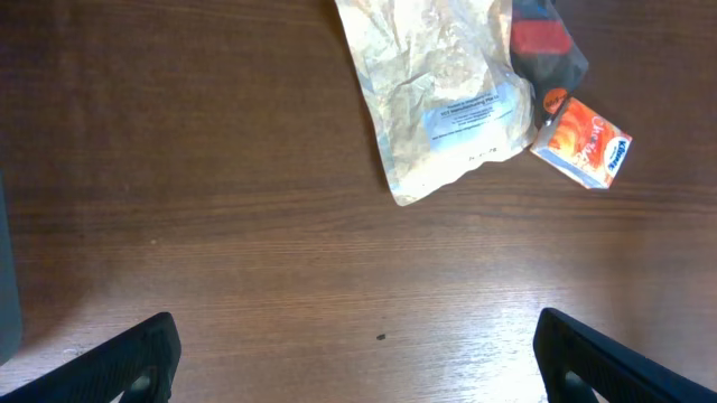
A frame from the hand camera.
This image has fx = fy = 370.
**Question:** Next target the pale pouch at (446, 94): what gripper-frame move gets the fingertips there? Reply in plain English.
**Answer:** The hand-frame displacement from the fingertips to the pale pouch at (446, 94) is 0.068 m to the right, 0.023 m up and 0.223 m forward.

**Question:** Forward gap along the approach axis between gripper tips and the small orange packet at (580, 143)? Reply in plain English.
**Answer:** To be level with the small orange packet at (580, 143), the gripper must still advance 0.230 m.

**Question:** lateral delta fingertips to the small orange packet at (580, 143)
Reply in plain English.
**Answer:** The off-center distance of the small orange packet at (580, 143) from the gripper centerline is 0.190 m to the right.

